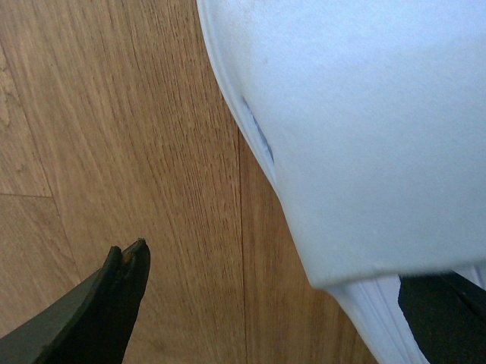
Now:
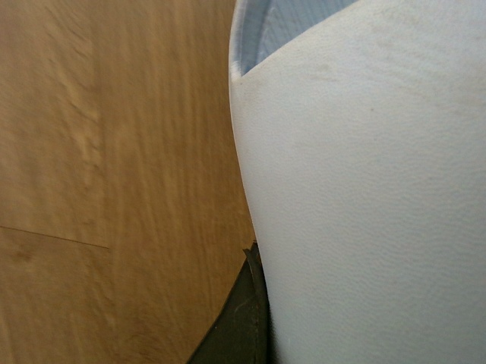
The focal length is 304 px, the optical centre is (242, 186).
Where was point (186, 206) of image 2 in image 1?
[124, 128]
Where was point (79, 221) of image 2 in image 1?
[11, 170]
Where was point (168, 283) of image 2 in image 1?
[126, 230]
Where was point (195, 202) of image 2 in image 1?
[133, 121]
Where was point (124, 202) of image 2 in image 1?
[54, 136]
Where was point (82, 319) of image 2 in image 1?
[46, 283]
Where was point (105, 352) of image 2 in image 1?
hidden
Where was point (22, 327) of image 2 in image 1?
out of view
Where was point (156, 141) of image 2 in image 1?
[69, 44]
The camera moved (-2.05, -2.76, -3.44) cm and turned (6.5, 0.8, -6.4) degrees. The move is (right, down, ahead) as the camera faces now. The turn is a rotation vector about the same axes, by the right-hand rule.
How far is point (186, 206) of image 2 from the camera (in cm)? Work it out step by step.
In image 1: (124, 128)
Lens distortion: small
Without the rotation = (124, 128) rotated by (-6.5, -0.8, 6.4) degrees = (126, 150)
Disparity in x = 126 − 186 = -60 px
Pixels from centre = 126 − 242 = -116 px
Depth = (focal length × move right − pixels from centre × move ahead) ÷ disparity = (304 × (-2.05) − (-116) × (-3.44)) ÷ (-60) = (-623.2 − 399.04) ÷ (-60) = -1022.24 ÷ (-60) = 17.0 cm
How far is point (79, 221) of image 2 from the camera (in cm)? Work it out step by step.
In image 1: (11, 170)
Lens distortion: small
Without the rotation = (11, 170) rotated by (-6.5, -0.8, 6.4) degrees = (7, 178)
Disparity in x = 7 − 79 = -72 px
Pixels from centre = 7 − 242 = -235 px
Depth = (focal length × move right − pixels from centre × move ahead) ÷ disparity = (304 × (-2.05) − (-235) × (-3.44)) ÷ (-72) = (-623.2 − 808.4) ÷ (-72) = -1431.6 ÷ (-72) = 19.9 cm
